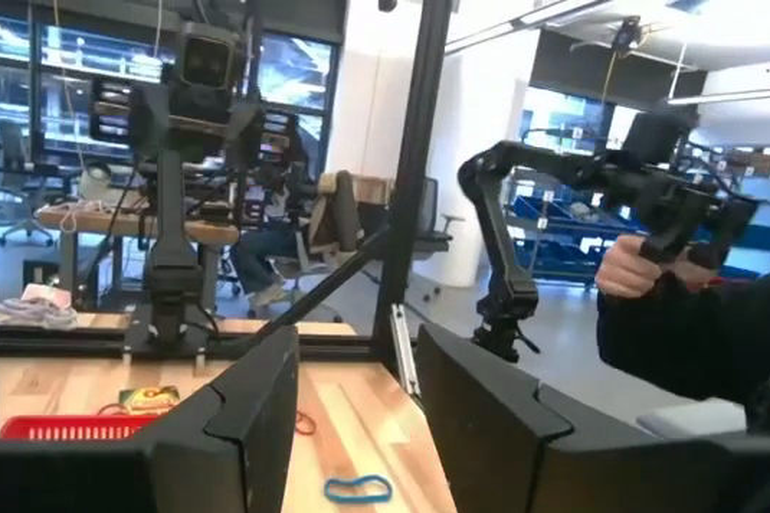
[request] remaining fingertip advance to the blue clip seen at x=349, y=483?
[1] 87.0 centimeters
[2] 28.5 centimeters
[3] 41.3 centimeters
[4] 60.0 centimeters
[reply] 2
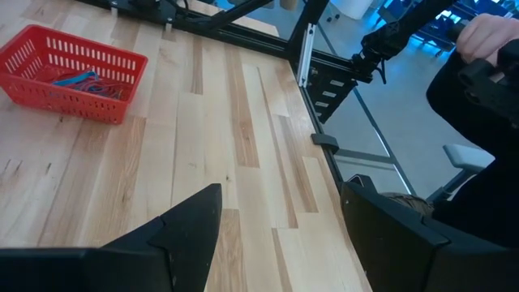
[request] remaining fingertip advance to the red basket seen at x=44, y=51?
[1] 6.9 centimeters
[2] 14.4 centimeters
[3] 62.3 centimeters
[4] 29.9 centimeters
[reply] 4
